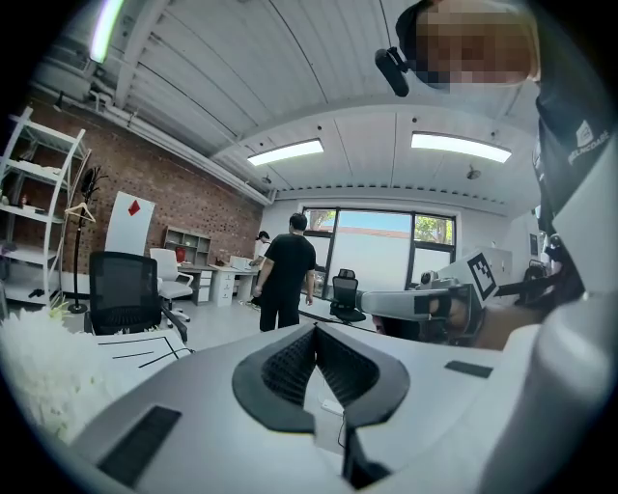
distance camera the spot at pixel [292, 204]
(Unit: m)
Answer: The camera is separated from the spot at pixel [292, 204] by 3.569 m.
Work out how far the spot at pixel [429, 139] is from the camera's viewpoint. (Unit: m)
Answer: The z-distance from the camera to the spot at pixel [429, 139] is 0.970 m.
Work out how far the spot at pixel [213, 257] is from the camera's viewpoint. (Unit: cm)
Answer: From the viewpoint of this photo, the spot at pixel [213, 257] is 271.8 cm away.
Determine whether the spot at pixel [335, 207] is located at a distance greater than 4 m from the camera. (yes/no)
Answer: no
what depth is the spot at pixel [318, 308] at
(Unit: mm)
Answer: Measured from the camera, the spot at pixel [318, 308] is 2940 mm away.
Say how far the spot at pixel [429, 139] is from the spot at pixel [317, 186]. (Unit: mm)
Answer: Measured point to point, the spot at pixel [429, 139] and the spot at pixel [317, 186] are 2449 mm apart.
